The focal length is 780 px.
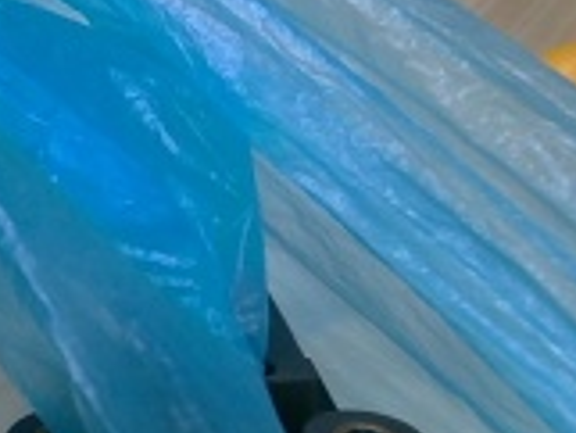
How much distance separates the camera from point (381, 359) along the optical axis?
20.8cm

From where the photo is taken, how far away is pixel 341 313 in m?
0.210

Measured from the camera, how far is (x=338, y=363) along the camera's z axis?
20.5 cm

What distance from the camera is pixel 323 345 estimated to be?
0.676 ft
